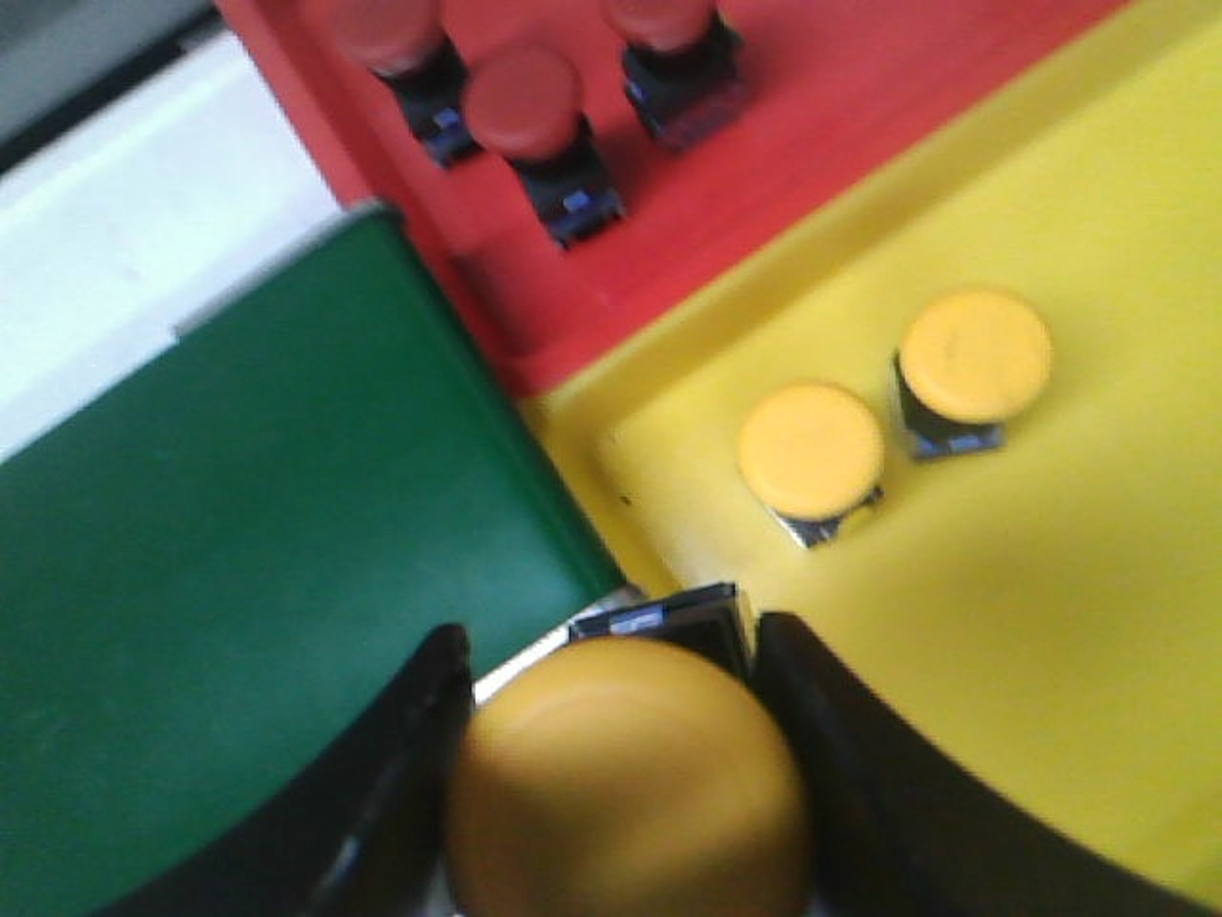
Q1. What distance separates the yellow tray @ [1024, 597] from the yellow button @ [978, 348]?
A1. around 9.7cm

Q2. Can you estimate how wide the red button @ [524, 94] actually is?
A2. around 3.7cm

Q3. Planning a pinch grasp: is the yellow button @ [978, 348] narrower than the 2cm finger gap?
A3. nope

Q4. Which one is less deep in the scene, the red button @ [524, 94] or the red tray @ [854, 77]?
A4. the red button

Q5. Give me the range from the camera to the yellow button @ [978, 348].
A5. around 24.6cm

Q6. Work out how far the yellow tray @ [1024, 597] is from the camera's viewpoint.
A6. around 29.8cm

